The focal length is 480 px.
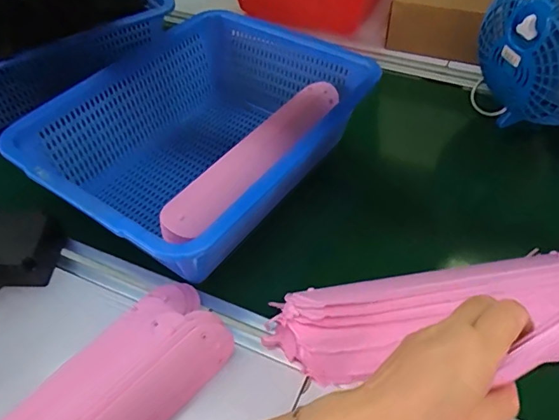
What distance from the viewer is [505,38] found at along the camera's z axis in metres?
0.608

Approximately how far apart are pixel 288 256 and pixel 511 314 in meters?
0.655

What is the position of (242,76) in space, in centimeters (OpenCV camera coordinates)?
(-5.8, -20.7, 75.6)

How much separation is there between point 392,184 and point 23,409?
0.696m

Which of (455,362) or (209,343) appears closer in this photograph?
(455,362)

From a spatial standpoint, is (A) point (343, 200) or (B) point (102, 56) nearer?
(B) point (102, 56)

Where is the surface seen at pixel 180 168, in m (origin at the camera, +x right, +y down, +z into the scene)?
(-0.149, -0.062, 0.716)

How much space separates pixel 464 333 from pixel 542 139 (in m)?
0.562

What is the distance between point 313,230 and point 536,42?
482 mm

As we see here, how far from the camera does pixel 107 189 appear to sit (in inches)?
25.36

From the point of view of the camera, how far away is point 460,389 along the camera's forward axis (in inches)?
10.49

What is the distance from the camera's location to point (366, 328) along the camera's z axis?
43.3cm

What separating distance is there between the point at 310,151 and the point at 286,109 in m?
0.084

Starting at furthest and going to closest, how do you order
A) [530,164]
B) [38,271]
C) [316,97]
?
[530,164] → [316,97] → [38,271]

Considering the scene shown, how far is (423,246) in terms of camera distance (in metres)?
0.926

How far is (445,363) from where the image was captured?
0.272m

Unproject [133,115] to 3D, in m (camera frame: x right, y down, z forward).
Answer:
(-0.200, -0.129, 0.655)

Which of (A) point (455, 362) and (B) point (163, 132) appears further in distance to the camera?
(B) point (163, 132)

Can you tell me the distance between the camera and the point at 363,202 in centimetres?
91.4

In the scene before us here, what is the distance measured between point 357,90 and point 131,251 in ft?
1.085

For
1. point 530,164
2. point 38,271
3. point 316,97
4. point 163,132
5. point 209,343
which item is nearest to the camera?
point 209,343

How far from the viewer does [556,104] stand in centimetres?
60.3

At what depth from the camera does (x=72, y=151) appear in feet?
1.942
